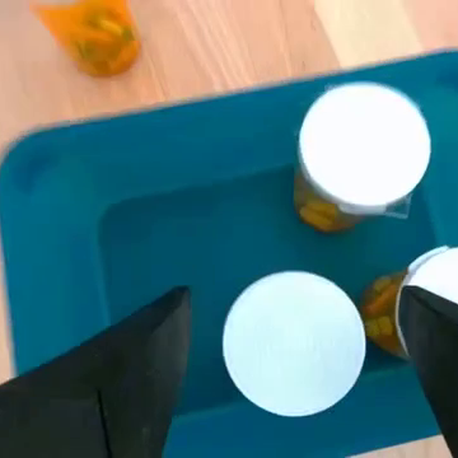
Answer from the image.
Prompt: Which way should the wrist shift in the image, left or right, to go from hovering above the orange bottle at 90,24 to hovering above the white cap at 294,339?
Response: Right

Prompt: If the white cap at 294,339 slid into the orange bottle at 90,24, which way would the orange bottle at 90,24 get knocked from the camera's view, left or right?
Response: Left

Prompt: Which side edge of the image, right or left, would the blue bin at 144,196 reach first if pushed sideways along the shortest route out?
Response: Left

